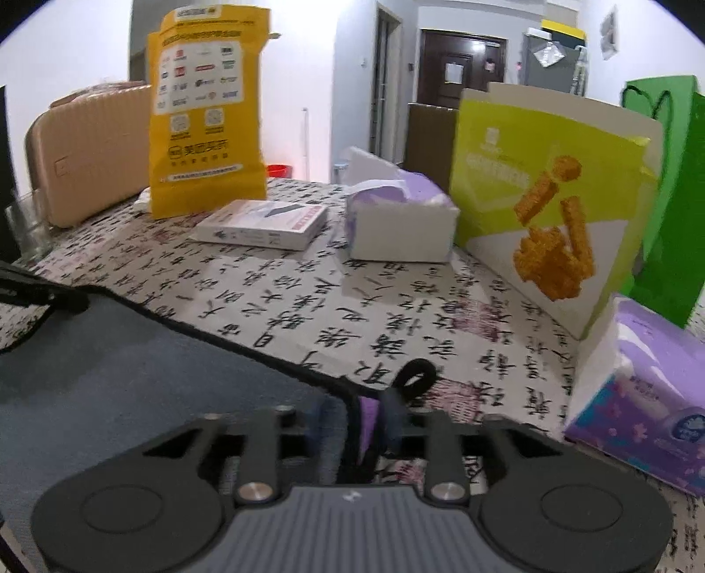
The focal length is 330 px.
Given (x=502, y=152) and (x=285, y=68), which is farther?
(x=285, y=68)

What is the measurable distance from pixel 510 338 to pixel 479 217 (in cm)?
14.0

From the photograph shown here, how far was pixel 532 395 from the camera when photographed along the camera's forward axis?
185 millimetres

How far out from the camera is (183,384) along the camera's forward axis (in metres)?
0.167

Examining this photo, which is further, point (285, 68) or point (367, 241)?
point (285, 68)

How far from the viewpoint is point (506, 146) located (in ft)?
0.805

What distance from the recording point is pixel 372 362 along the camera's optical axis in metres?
0.206

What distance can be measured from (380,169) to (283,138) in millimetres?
2755

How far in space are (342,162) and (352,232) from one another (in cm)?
281.0

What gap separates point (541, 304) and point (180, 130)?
1.498 ft

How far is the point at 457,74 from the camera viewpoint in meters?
3.312

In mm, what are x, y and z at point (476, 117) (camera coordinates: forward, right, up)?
(265, 120, 198)

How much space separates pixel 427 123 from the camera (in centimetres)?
88.5

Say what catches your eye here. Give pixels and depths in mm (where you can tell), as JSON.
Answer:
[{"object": "darker green bag", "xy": [670, 185]}, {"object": "open purple tissue pack", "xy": [397, 221], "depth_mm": 286}, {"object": "tan suitcase", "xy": [88, 150]}, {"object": "clear glass", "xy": [27, 225]}]

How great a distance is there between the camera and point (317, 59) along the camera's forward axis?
2040 millimetres

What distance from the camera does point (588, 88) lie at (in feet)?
5.124

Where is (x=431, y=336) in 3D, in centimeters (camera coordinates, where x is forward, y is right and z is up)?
(22.8, 5.4, -1.4)

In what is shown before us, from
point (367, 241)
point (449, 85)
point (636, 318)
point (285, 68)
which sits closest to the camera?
point (636, 318)
